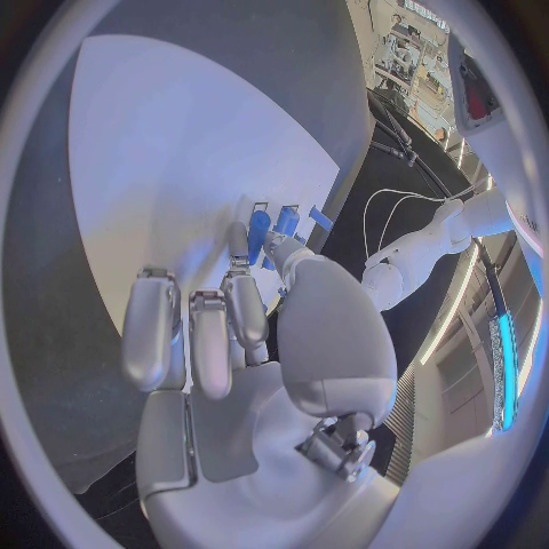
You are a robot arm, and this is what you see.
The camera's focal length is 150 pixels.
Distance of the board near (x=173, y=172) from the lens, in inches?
About 2.6 inches
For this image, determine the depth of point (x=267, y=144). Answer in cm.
About 10.8 centimeters
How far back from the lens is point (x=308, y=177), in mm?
About 193 millimeters
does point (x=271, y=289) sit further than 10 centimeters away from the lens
Yes
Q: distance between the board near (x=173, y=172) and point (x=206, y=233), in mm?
About 47 millimeters
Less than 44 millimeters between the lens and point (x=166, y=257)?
No
